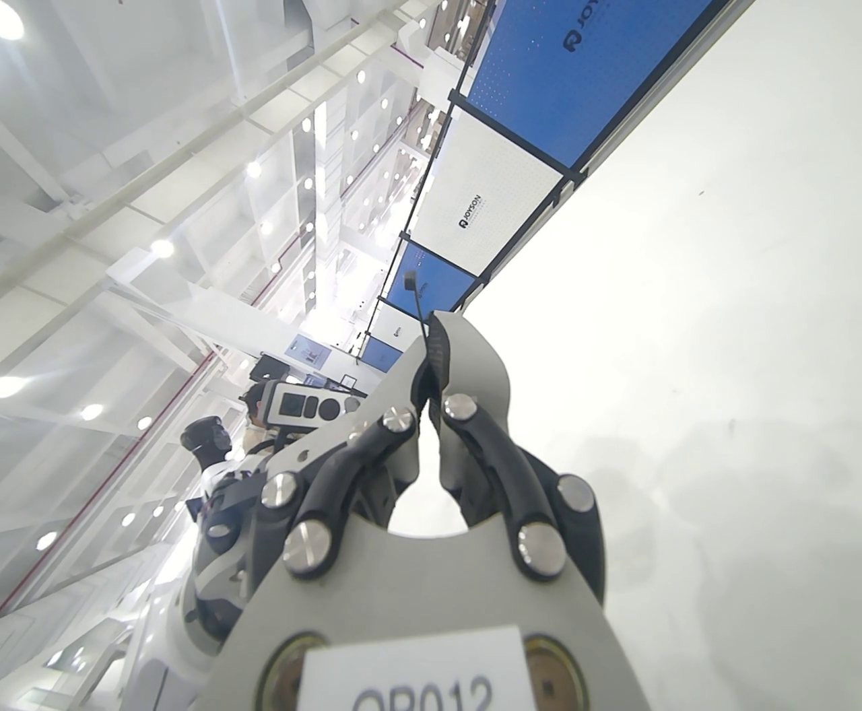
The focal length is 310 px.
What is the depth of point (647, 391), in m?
0.184
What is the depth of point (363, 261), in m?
8.255
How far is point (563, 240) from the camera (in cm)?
41.2
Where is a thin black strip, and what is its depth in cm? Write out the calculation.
Location: (456, 99)
Endpoints: (449, 94), (576, 177)
Size in pixels = sqrt((576 - 449)**2 + (177 - 94)**2) = 152 px
Actual size ~ 108.7 cm
Distance from the camera = focal length * actual size / size in pixels = 310 * 108.7 / 152 = 221.7 cm
